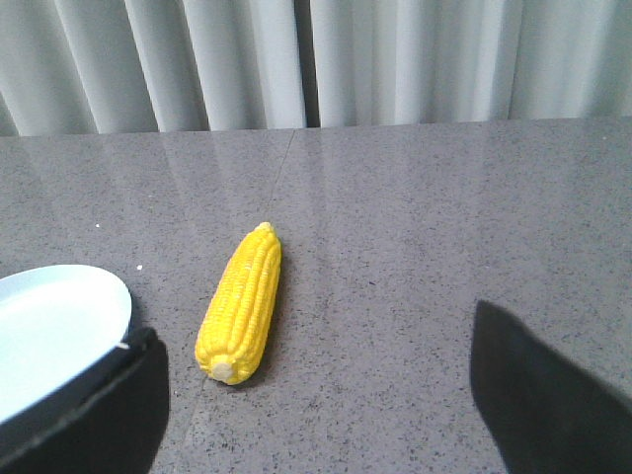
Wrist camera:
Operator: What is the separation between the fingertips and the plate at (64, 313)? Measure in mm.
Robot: Around 393 millimetres to the plate.
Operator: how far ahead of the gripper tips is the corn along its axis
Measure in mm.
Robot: I'd say 202 millimetres.
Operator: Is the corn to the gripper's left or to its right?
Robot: Hmm, left.
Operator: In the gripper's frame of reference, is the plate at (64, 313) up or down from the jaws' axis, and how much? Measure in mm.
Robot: You'd move 155 millimetres down.
